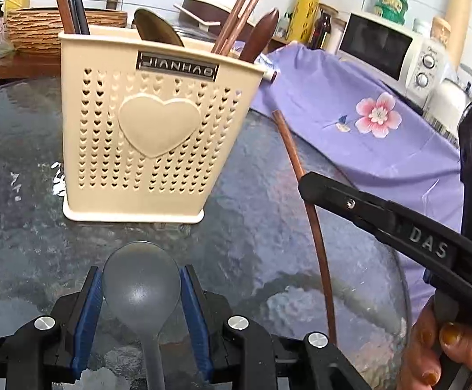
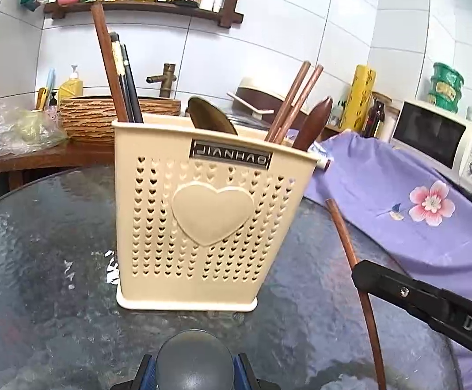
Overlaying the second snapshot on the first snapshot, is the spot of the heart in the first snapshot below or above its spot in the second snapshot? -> above
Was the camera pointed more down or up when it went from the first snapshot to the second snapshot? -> up
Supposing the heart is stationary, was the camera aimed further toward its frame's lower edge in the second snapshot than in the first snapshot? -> no
